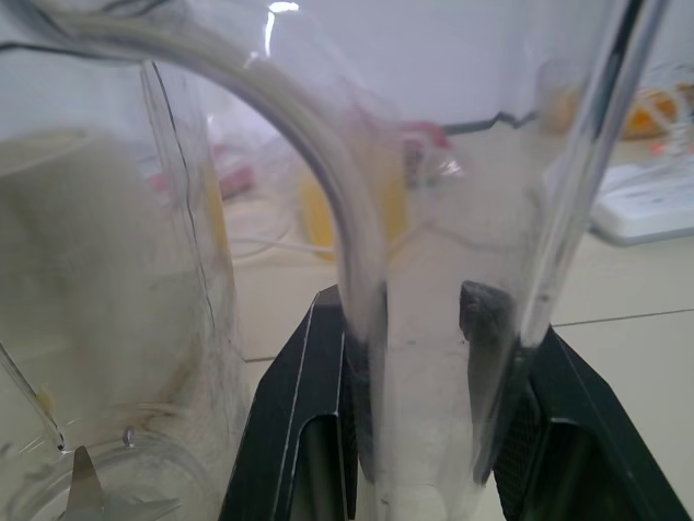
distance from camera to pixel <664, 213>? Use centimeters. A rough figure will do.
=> ~32 cm
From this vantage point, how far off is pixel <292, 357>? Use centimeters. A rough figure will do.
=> ~7 cm
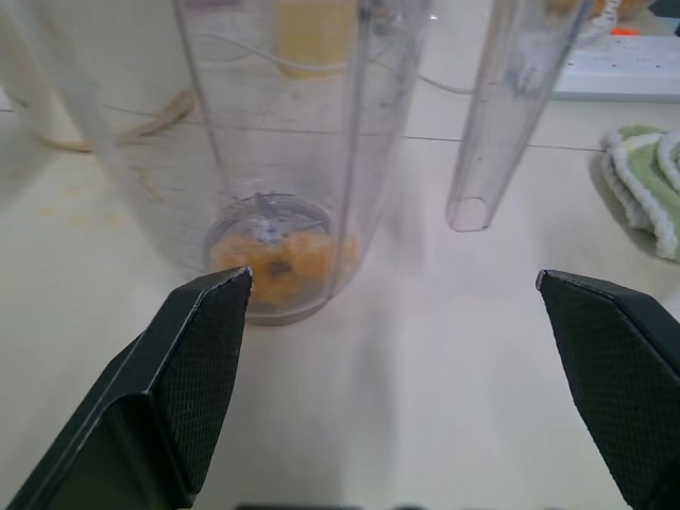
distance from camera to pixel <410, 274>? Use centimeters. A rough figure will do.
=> ~23 cm
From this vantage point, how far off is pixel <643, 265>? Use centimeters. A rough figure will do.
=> ~25 cm
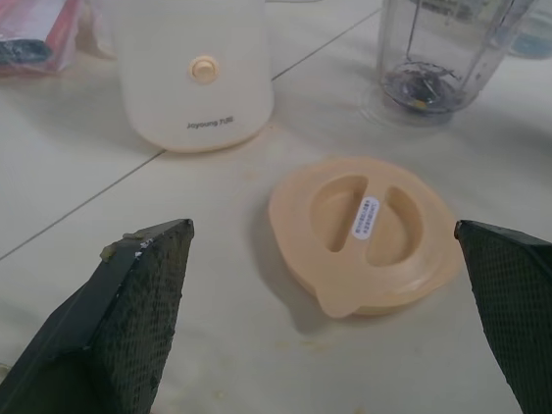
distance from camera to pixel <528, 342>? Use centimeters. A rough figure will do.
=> ~7 cm
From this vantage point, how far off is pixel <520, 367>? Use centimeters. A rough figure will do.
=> ~7 cm
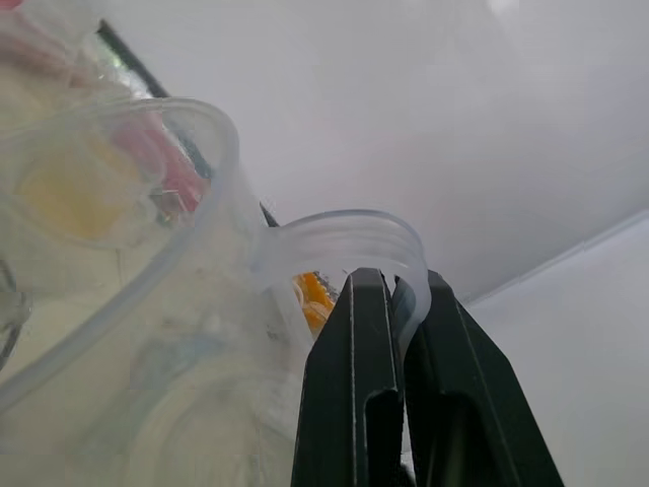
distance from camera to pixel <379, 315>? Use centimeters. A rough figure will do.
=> ~7 cm
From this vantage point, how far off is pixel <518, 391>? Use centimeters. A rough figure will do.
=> ~6 cm
